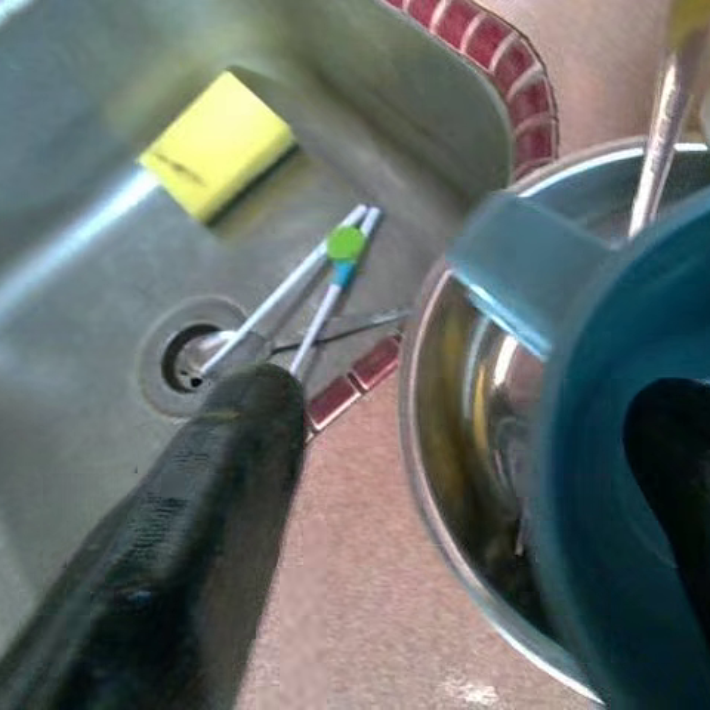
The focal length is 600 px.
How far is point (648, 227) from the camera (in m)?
0.074
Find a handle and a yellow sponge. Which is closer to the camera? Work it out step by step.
Handle: pixel (521, 259), depth ≈ 10.9 cm
Yellow sponge: pixel (225, 139), depth ≈ 40.6 cm
Comparison: 10.9 < 40.6
Closer to the camera: handle
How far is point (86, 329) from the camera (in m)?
0.415
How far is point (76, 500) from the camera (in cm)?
36.7
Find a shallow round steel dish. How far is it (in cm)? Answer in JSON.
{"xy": [469, 377], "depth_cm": 16.1}
